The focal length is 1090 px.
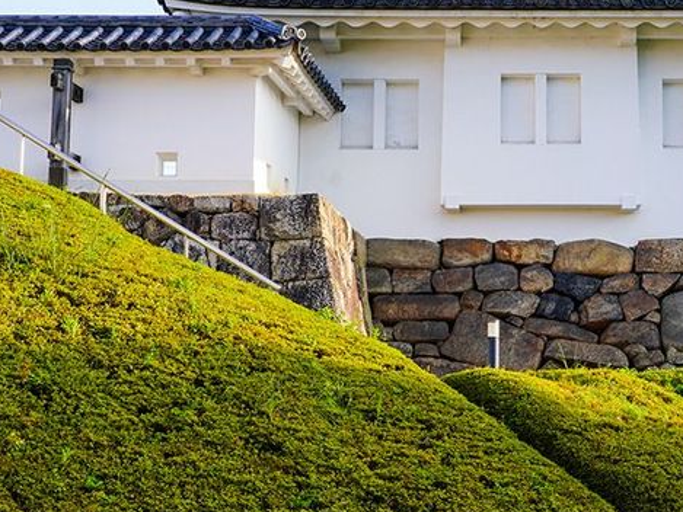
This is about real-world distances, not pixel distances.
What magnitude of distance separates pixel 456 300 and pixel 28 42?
648cm

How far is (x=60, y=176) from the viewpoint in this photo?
45.2 feet

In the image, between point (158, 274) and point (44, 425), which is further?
point (158, 274)

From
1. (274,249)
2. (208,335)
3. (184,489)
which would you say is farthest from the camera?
(274,249)

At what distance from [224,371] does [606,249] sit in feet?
26.6

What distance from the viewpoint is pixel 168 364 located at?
7817 millimetres

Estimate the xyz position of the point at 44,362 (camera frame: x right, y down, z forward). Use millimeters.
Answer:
(-1968, 707, 7622)

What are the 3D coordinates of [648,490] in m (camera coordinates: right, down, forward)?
(2.19, 1.67, 7.67)

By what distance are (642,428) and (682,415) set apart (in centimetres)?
92

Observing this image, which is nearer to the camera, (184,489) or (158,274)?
(184,489)

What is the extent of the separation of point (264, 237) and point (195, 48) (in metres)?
2.95

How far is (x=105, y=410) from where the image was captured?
724cm

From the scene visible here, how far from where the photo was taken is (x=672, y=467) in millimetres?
8069

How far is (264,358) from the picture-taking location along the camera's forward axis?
8.11 m

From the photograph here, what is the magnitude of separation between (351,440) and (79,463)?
170 centimetres

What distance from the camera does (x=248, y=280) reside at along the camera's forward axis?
12.1 m

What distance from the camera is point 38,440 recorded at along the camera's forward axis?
6942 mm

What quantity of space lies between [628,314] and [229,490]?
9.01 metres

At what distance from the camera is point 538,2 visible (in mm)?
14959

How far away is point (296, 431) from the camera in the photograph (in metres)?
7.27

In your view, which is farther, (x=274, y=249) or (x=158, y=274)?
(x=274, y=249)

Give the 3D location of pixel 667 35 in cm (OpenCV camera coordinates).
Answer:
(477, -323, 1546)

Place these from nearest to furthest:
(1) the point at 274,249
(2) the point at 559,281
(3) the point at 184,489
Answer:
(3) the point at 184,489 < (1) the point at 274,249 < (2) the point at 559,281
